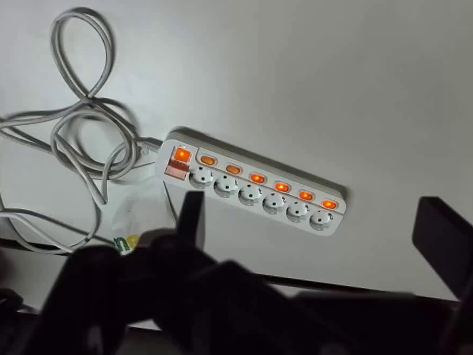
What is the maximum extent of the white power strip at 237,180?
Answer:
31.5 cm
Give me the width of the white power strip at 237,180, please.
Answer:
8.3 cm
How far away from the viewer does the white power strip at 237,180 sit?
Answer:
62.7 cm
